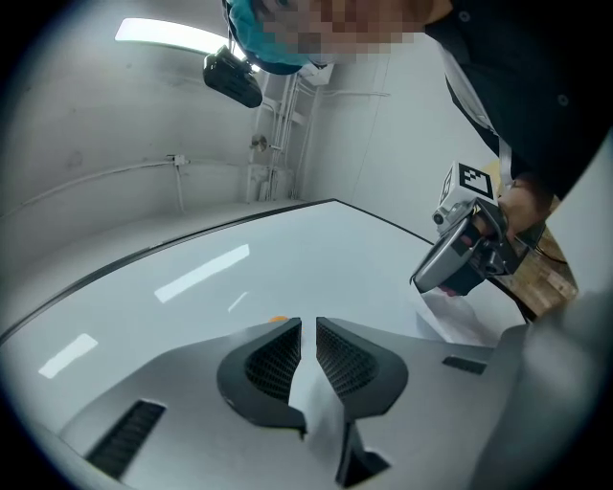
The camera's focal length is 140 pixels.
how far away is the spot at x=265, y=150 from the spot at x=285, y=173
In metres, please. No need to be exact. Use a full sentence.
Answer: As the crow flies, the spot at x=285, y=173 to the spot at x=265, y=150 is 0.49 m.
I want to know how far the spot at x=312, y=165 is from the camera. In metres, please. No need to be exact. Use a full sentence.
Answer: The range from the camera to the spot at x=312, y=165 is 2.20 m.
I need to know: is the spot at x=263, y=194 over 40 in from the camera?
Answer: Yep.
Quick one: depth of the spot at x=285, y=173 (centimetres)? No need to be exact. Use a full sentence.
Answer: In this image, the depth of the spot at x=285, y=173 is roughly 206 cm.
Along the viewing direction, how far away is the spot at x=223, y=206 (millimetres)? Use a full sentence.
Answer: Relative to the camera, the spot at x=223, y=206 sits at a depth of 1498 mm.
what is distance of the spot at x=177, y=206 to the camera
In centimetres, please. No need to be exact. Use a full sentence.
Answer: The range from the camera to the spot at x=177, y=206 is 105 cm.
